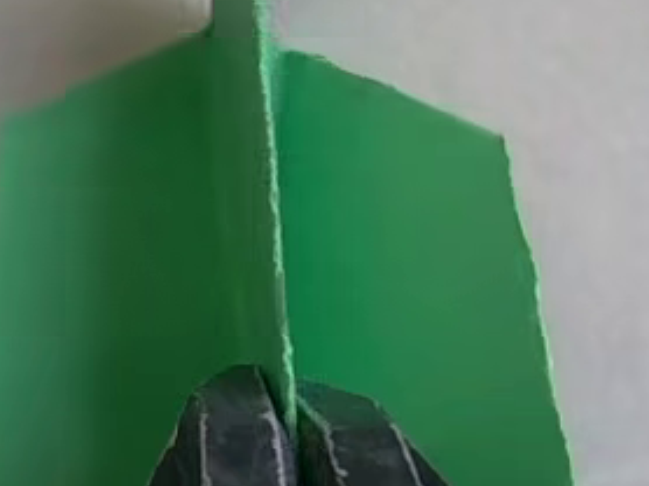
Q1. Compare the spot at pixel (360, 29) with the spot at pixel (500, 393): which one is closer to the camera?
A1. The spot at pixel (500, 393).

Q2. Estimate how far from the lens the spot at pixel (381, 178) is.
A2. 14.6 cm.

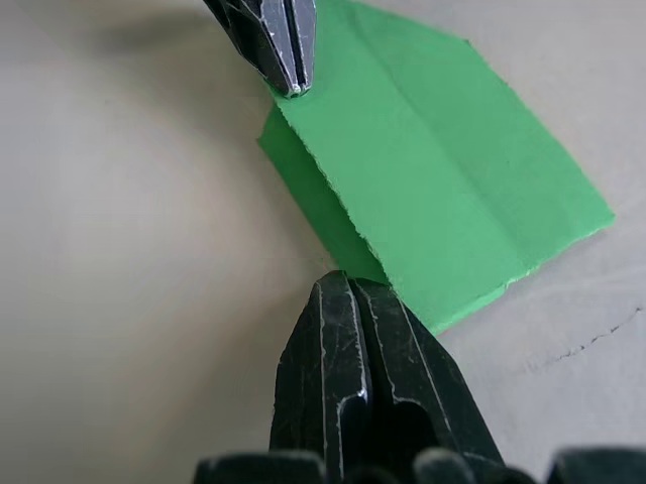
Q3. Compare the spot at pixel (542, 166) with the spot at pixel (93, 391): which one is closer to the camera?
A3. The spot at pixel (93, 391).

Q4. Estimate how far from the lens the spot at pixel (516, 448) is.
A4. 9.3 cm.

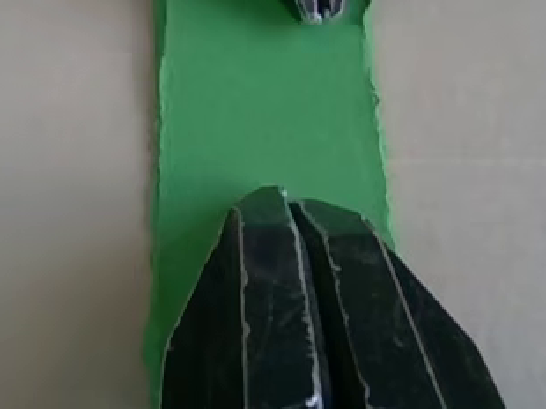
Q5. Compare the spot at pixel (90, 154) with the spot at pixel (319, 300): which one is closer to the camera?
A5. The spot at pixel (319, 300).

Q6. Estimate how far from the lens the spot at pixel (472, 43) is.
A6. 12.1 cm.

